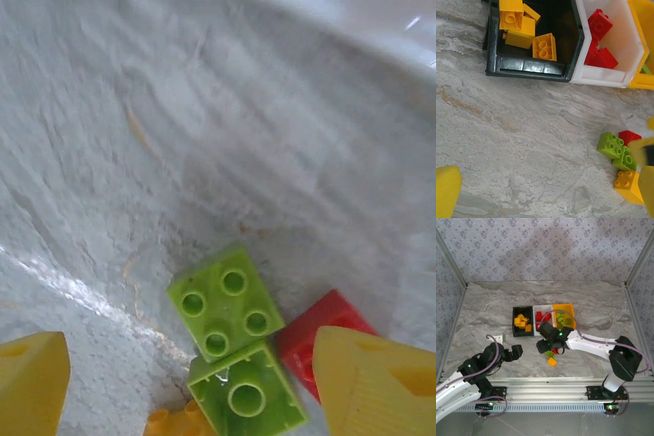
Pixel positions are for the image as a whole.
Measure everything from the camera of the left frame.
How far does the hand have to reach forward to get level with the orange-yellow brick near (178, 425)? Use centimeters. Answer in a sentence.

Depth-wise, along the approach, the orange-yellow brick near (178, 425) lies in front of the fingers by 2.7 centimeters.

In the gripper's frame, where vertically is the orange-yellow brick near (178, 425) compared with the gripper's line of pointing? Use centimeters. Answer in a sentence.

According to the wrist camera, the orange-yellow brick near (178, 425) sits relative to the claw's center line at 6.8 centimeters down.

